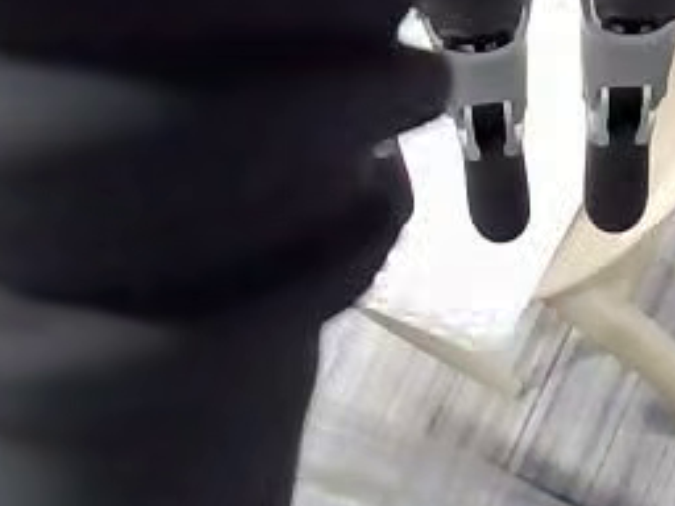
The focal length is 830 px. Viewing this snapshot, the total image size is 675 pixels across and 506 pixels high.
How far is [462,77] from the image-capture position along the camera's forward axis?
14.9 cm

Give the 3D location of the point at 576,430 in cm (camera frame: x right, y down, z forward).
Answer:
(23.0, 17.2, 77.0)

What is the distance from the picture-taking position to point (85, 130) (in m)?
0.046

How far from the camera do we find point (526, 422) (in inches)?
32.33

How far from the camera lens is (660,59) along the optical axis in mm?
138

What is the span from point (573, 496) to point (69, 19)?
0.772m

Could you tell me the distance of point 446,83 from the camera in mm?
67

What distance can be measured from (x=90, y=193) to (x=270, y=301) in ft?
0.036

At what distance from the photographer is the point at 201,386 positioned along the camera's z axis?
0.161 ft

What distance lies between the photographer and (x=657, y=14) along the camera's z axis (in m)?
0.128

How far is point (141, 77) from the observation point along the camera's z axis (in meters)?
0.046

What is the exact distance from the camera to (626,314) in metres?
0.389

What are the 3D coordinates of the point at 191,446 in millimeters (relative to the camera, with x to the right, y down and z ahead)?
(-8, 11, 49)

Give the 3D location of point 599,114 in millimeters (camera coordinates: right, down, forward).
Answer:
(49, -26, 152)

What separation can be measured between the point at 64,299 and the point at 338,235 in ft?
0.052
